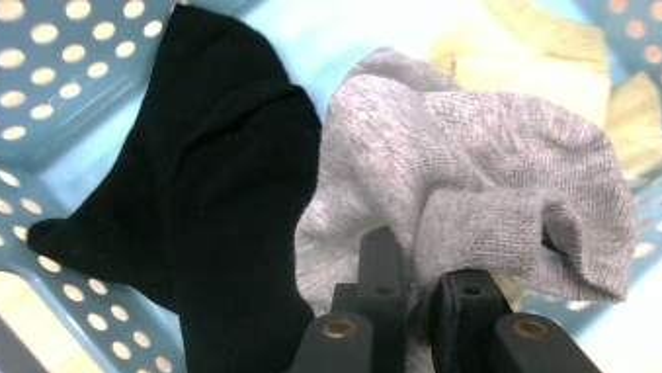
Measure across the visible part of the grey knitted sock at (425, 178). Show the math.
Physical size ≈ 7.9 cm
Edges: (318, 184), (619, 170)
Apparent size = √((619 - 318)² + (184 - 170)²) = 301 px
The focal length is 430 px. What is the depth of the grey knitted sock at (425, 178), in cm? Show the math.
Distance from the camera = focal length · physical size / apparent size = 430 · 7.9 / 301 = 11.3 cm
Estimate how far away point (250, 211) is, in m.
0.196
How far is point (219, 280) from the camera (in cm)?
19.5
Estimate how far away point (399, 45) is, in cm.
21.3
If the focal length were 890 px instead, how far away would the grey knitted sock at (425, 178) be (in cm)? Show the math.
Distance from the camera = focal length · physical size / apparent size = 890 · 7.9 / 301 = 23.4 cm
